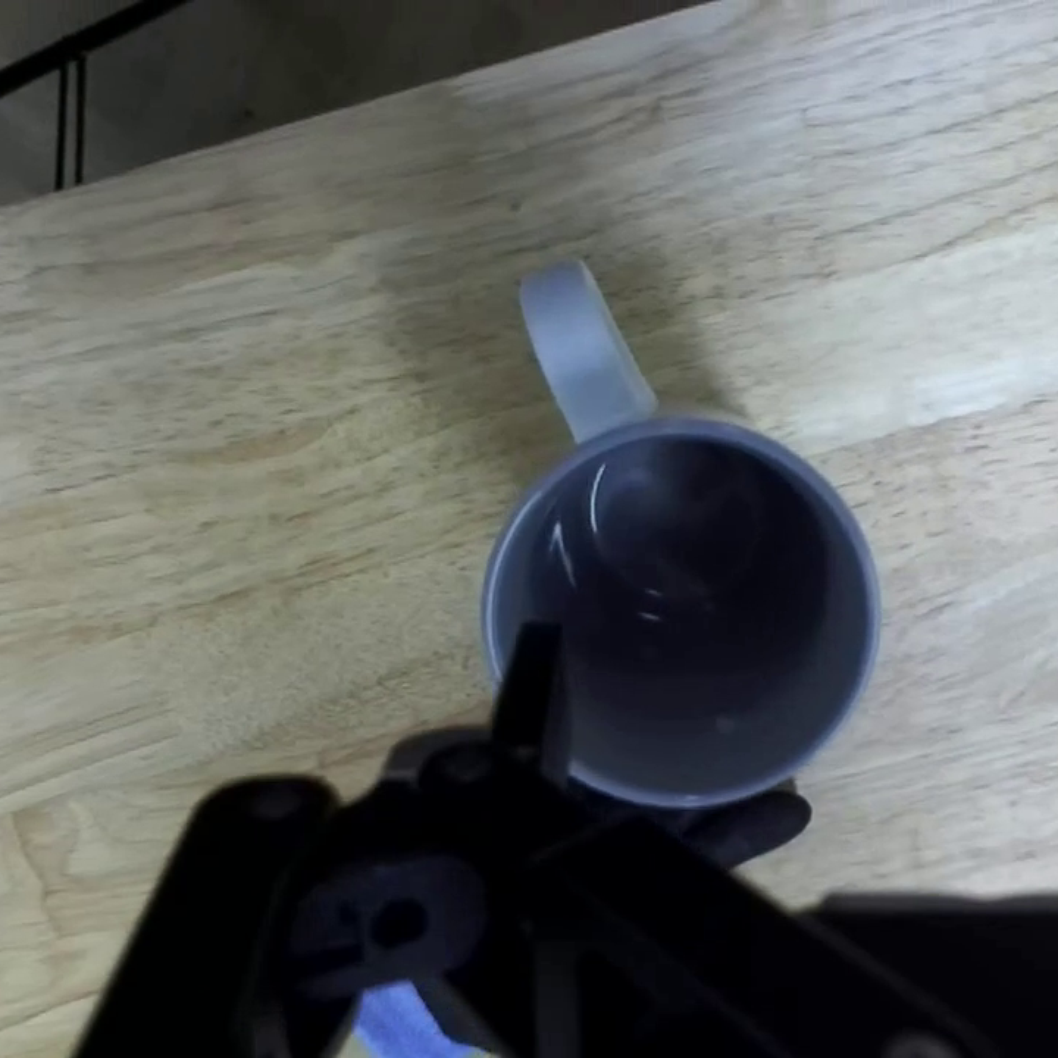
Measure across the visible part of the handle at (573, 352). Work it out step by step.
Physical span ≈ 1.9 cm
Endpoints: (541, 369), (617, 331)
Span in pixels = √((617 - 541)² + (369 - 331)²) = 85 px
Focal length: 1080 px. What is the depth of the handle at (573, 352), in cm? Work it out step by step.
Depth = focal length × physical span / span in pixels = 1080 × 1.9 / 85 = 24.1 cm
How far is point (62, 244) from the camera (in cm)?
33.5
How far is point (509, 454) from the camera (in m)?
0.348
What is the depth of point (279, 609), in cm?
36.1
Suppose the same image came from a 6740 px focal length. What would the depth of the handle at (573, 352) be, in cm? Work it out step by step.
Depth = focal length × physical span / span in pixels = 6740 × 1.9 / 85 = 150.7 cm
